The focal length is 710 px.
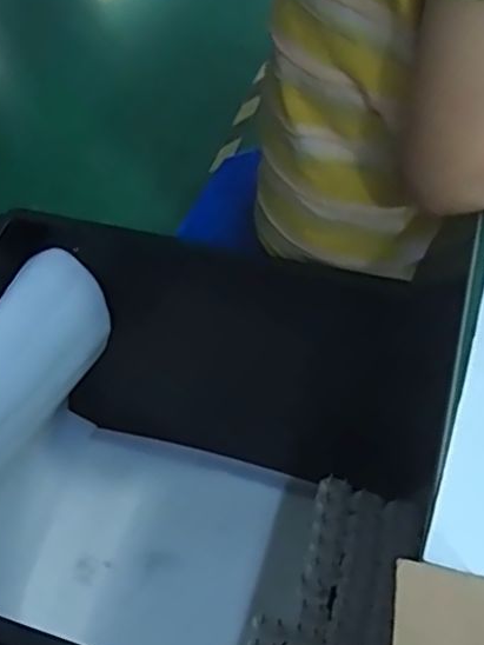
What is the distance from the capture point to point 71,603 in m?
0.775

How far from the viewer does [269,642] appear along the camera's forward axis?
2.380ft

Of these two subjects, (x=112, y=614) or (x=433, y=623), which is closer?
(x=433, y=623)

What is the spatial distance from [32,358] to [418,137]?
37.1 cm

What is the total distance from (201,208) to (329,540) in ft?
1.462

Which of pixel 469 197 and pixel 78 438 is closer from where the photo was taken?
pixel 469 197

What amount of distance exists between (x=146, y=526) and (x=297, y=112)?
51.2 centimetres

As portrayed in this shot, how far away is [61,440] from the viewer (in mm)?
902

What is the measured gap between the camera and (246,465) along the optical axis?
91.2cm

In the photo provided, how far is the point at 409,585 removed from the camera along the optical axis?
1.233 ft

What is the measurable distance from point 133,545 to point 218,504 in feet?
0.395

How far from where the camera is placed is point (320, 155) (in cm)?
68.1

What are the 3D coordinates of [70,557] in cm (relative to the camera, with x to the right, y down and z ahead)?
(-20.9, 28.7, 81.4)

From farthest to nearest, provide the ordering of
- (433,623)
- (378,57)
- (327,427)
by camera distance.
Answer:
(327,427) > (378,57) > (433,623)

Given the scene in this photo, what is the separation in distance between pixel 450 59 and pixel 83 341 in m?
0.409

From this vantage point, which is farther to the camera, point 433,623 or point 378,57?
point 378,57

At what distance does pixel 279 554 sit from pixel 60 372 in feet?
1.140

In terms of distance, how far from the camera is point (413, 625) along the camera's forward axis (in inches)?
14.23

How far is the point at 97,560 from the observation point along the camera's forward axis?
824mm

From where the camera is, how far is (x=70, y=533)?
2.734ft

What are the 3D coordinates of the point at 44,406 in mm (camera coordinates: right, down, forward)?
(-203, 87, 701)

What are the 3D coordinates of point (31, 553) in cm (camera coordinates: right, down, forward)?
(-25.3, 27.8, 79.6)

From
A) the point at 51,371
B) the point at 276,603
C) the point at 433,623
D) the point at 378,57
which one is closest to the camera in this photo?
the point at 433,623
